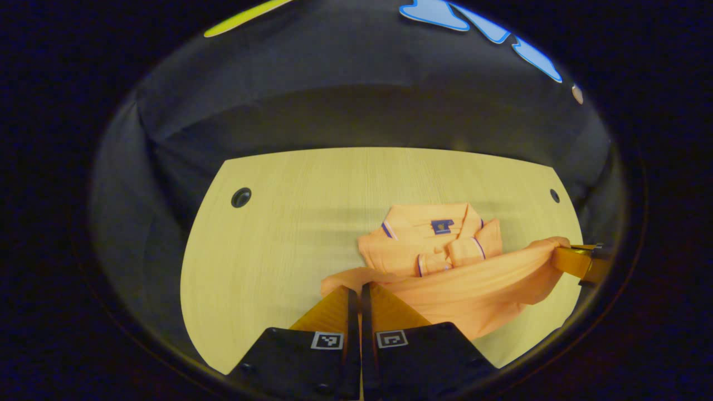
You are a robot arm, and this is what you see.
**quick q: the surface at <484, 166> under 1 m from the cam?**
yes

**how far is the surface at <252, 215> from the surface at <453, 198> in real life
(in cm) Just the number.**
49.6

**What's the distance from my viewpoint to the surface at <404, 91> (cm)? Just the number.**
28.6

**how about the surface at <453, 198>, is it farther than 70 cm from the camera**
no

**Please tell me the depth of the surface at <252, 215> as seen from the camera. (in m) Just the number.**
0.383

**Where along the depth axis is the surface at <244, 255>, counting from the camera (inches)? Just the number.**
12.8

